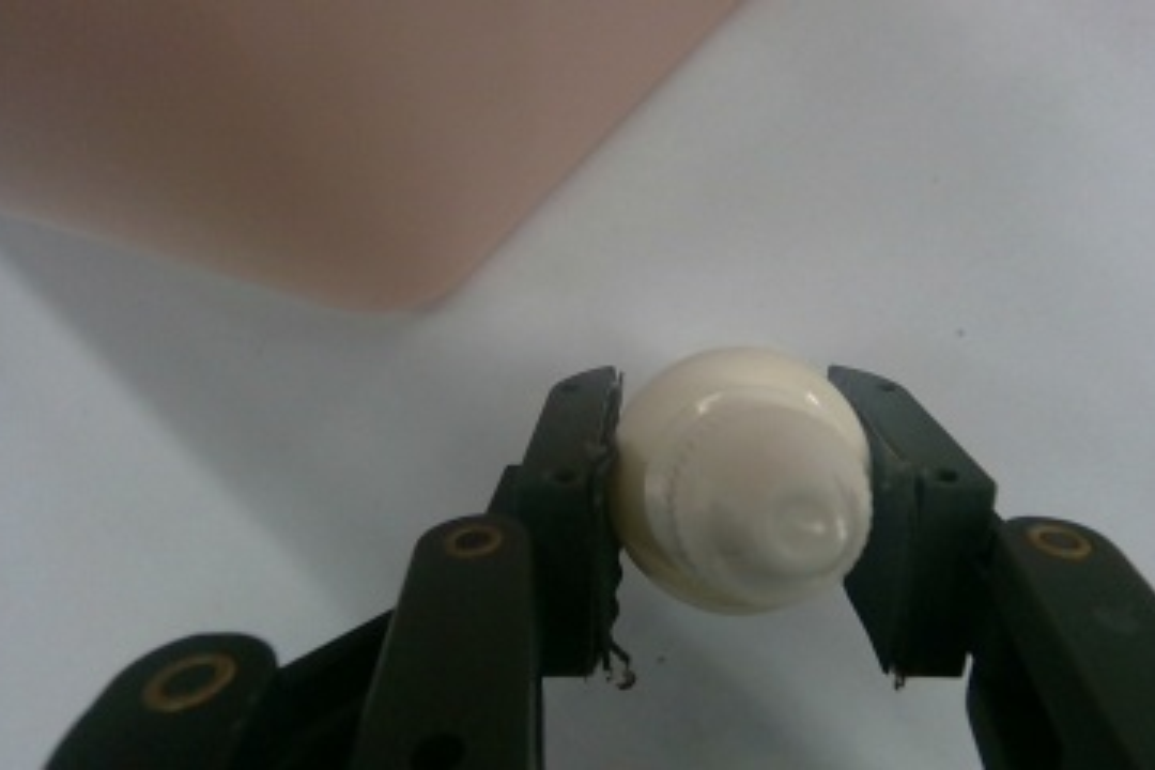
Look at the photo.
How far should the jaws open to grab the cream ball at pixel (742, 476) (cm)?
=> 2.9
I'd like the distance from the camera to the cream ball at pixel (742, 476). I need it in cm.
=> 7.4
